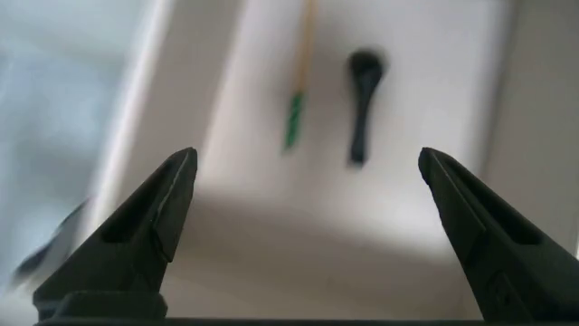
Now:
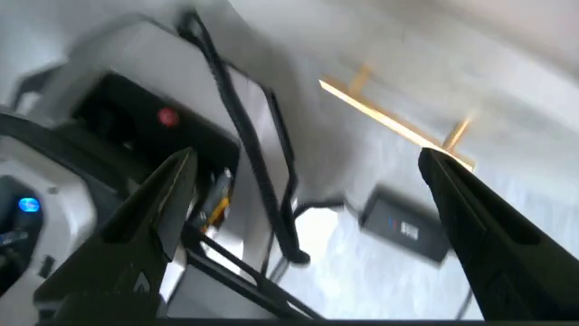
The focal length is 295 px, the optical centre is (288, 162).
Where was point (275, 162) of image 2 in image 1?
out of view
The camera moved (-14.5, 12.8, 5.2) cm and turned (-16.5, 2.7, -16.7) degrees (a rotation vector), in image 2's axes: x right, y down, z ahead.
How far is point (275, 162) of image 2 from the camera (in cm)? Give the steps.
Match in image 1: out of view, so can't triangulate
Depth ≈ 48.9 cm
